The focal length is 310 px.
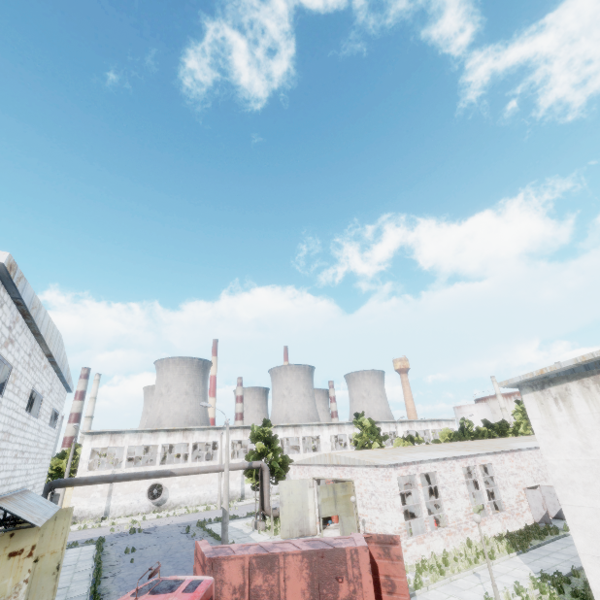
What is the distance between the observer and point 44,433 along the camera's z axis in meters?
17.2

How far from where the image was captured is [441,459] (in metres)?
21.7

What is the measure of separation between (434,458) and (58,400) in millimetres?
24879

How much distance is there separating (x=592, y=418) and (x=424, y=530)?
44.3 feet

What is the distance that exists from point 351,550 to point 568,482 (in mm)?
7757

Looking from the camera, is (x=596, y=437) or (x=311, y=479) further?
(x=311, y=479)

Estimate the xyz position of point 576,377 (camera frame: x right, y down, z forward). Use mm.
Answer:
(9653, 2707, 10950)

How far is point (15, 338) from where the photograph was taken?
409 inches

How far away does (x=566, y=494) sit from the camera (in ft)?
35.2

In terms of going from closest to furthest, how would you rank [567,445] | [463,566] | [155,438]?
[567,445], [463,566], [155,438]

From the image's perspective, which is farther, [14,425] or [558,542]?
[558,542]

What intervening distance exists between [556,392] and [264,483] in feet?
84.6

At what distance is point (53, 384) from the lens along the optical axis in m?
17.5

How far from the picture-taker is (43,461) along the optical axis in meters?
18.3

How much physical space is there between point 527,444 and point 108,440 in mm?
47464

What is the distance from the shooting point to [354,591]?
10.2 m

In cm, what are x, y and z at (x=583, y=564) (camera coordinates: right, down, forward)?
(911, 850, 1009)

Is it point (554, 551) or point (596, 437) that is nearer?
point (596, 437)

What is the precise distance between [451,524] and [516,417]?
49.6 m

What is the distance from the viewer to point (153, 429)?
42896 millimetres

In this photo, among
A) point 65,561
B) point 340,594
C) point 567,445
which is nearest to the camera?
point 340,594

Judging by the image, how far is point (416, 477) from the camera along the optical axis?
2019cm

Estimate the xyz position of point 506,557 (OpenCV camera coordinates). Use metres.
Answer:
(11.37, 14.23, 17.30)
